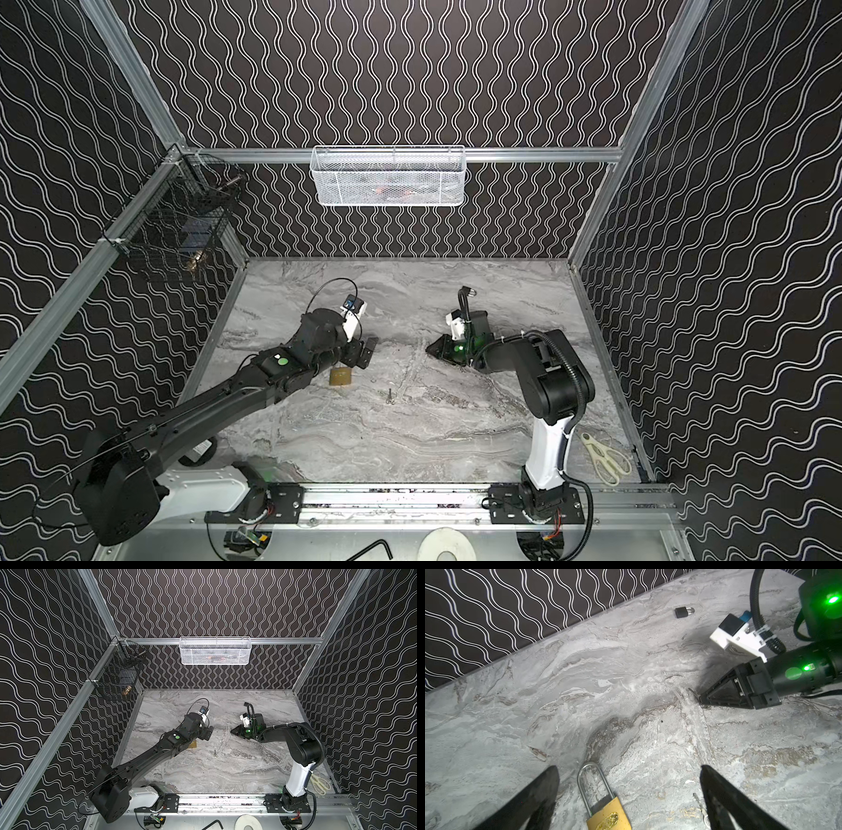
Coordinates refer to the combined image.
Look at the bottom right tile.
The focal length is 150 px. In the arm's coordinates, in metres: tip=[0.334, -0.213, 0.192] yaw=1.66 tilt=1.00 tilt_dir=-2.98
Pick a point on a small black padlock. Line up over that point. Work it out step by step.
Small black padlock: at (685, 612)
Spot straight below the gripper: (641, 779)
Gap right in the picture ≈ 0.142 m
Gap up in the picture ≈ 0.379 m
Picture right, in the arm's axes = (cos(yaw), sin(yaw)) = (cos(1.66), sin(1.66)) = (-0.089, 0.996)
Picture up, in the arm's axes = (-sin(yaw), cos(yaw)) = (-0.996, -0.089)
Move = gap right * picture right + gap up * picture up = 0.142 * (-0.089, 0.996) + 0.379 * (-0.996, -0.089) = (-0.390, 0.108) m
New position = tip + move = (0.334, -0.213) + (-0.390, 0.108) = (-0.056, -0.105) m
Length of the move = sqrt((-0.390)^2 + 0.108^2) = 0.405 m
Lined up before the move (within 0.02 m)? 0.405 >= 0.02, so no
